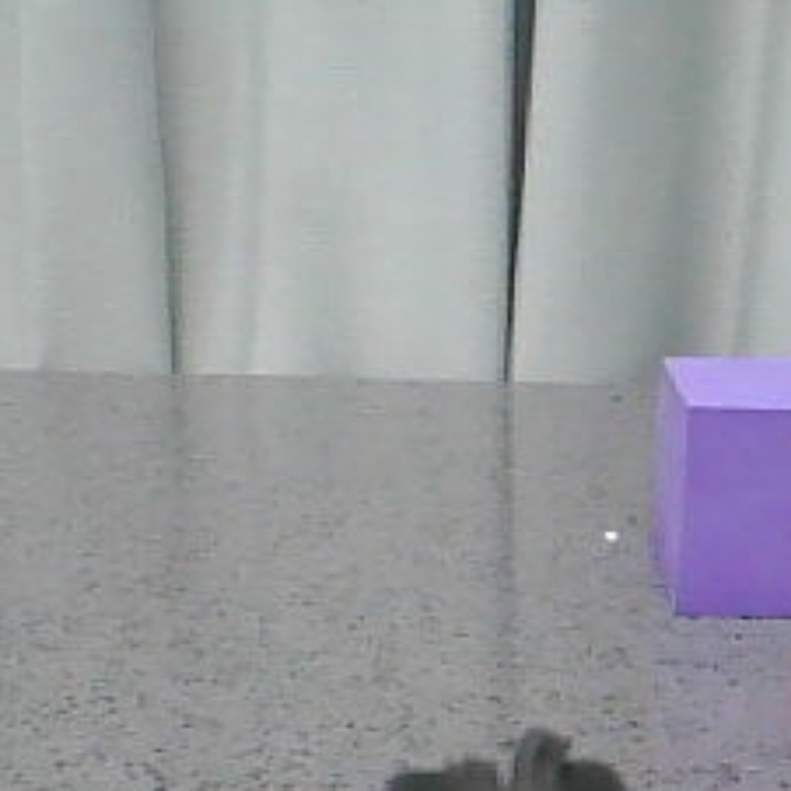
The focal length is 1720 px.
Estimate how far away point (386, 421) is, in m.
0.662
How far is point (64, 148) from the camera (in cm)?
68.5
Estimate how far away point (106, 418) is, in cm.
65.6
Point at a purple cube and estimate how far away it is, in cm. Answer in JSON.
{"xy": [782, 470], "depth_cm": 46.4}
